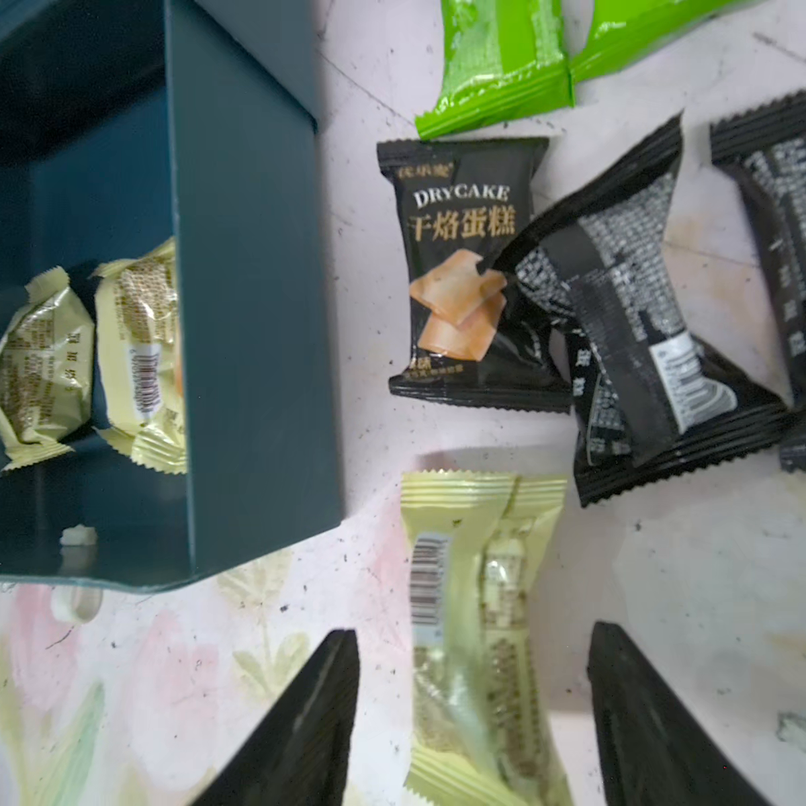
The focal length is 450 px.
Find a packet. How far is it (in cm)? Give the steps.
Location: (43, 359)
Edges: (32, 464), (43, 272)
Size in pixels = √((43 − 32)² + (464 − 272)²) = 192 px
Actual size ≈ 8.3 cm
Depth = focal length × actual size / size in pixels = 450 × 8.3 / 192 = 19.5 cm
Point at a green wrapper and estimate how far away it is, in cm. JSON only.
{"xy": [504, 46], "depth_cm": 13.3}
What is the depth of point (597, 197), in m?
0.108
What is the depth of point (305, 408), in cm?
15.1
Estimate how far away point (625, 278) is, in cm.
9.6
